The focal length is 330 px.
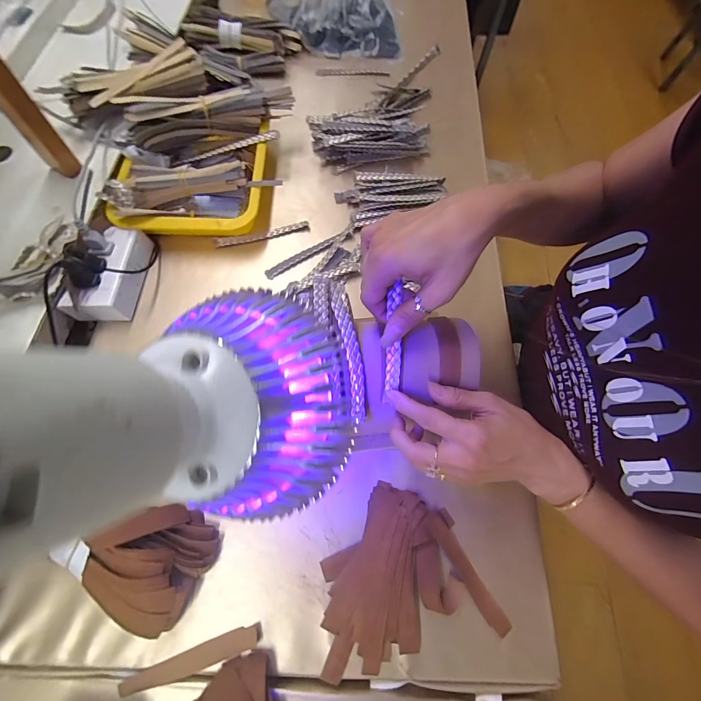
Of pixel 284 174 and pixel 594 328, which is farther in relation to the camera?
pixel 284 174

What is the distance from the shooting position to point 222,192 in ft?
1.52

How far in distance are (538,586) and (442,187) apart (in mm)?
506

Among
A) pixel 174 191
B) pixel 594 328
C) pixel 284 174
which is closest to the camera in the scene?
pixel 594 328

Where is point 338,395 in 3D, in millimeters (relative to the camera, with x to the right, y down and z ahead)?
(-10, 37, 275)

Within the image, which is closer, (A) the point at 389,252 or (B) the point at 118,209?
(A) the point at 389,252

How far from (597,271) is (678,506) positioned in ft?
0.52

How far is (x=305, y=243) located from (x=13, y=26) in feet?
2.06

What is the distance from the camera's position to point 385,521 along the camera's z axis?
13.00 inches

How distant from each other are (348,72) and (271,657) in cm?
84.7

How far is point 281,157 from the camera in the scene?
52.4 centimetres

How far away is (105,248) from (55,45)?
484 mm

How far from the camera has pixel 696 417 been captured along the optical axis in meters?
0.19

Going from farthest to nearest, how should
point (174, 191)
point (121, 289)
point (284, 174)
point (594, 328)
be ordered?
point (284, 174)
point (174, 191)
point (121, 289)
point (594, 328)

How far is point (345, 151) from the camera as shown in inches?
19.95

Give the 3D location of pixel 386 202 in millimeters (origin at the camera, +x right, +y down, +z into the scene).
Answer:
(52, -213, 478)

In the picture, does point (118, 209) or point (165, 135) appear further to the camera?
point (165, 135)

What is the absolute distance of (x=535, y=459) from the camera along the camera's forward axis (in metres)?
0.27

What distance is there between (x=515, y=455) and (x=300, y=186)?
0.46m

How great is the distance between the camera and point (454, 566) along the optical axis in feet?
1.07

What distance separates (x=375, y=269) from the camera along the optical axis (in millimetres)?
252

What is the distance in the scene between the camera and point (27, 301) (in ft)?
1.26

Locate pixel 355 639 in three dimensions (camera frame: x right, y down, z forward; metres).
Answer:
(0.005, 0.265, 0.305)
